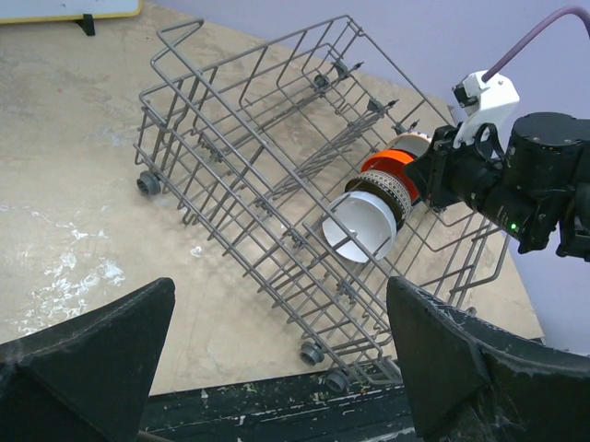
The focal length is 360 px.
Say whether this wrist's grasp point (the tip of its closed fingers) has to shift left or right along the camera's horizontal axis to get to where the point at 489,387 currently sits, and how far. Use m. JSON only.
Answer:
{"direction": "right", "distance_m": 0.045}

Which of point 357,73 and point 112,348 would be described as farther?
point 357,73

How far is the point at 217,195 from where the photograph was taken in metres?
0.55

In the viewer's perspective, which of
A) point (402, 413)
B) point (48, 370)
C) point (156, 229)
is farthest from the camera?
point (402, 413)

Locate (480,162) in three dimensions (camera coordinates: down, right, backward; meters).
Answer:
(-0.068, 0.200, -0.393)

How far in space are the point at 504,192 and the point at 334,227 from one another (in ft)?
0.92

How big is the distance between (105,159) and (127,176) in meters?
0.04

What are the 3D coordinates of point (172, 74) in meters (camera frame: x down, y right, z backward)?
(-0.267, -0.225, -0.633)

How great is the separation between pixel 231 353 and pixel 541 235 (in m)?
0.38

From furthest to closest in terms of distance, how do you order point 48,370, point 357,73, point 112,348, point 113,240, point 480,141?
point 357,73 > point 113,240 > point 480,141 > point 112,348 > point 48,370

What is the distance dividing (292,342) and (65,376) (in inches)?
18.12

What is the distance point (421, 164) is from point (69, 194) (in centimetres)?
46.2

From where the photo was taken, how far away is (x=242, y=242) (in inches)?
21.61

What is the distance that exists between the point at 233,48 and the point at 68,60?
31.3 centimetres

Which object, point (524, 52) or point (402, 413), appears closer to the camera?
point (402, 413)

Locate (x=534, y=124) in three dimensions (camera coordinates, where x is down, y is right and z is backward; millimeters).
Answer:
(-87, 205, -310)

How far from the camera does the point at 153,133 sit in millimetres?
563

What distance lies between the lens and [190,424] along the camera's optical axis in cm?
41.7

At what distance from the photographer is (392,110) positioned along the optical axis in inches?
36.25

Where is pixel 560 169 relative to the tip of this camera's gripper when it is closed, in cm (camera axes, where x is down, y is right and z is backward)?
(-7.1, 23.1, -15.4)

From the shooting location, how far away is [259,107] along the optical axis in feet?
2.29

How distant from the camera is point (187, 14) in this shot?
72.5 cm

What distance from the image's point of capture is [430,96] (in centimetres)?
105.8

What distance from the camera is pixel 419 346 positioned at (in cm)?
10.8

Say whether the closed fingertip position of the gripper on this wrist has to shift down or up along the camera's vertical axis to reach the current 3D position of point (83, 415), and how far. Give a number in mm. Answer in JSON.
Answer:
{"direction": "down", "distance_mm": 21}

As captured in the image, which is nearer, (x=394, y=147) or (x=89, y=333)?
(x=89, y=333)

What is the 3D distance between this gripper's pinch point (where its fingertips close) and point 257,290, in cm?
35.6
